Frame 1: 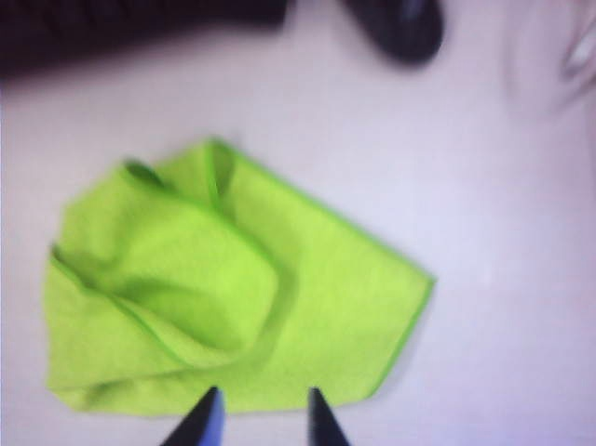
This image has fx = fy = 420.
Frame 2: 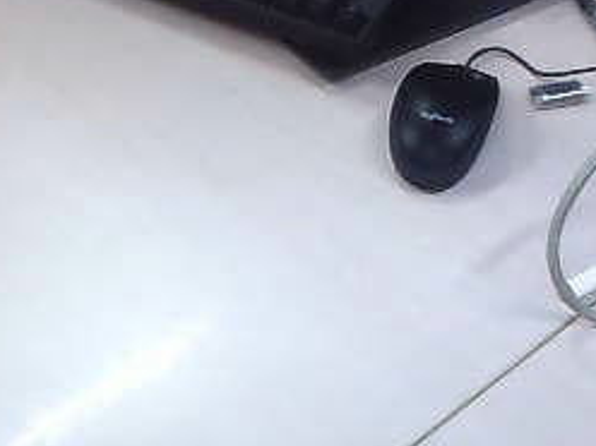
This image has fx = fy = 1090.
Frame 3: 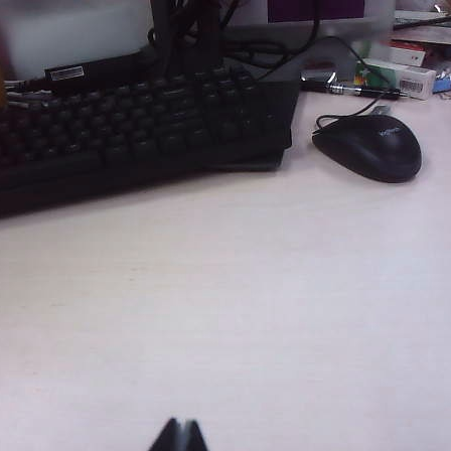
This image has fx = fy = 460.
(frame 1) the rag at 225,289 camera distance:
26.0 cm
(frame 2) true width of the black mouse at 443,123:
6.1 cm
